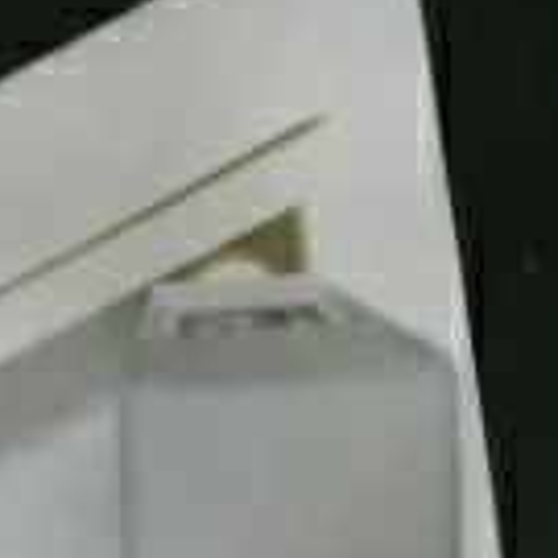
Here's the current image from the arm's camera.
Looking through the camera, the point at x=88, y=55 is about 121 mm away.
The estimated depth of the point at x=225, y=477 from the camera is 61 mm.
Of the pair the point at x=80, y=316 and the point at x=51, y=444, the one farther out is the point at x=51, y=444.
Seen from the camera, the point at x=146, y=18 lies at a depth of 122 mm.
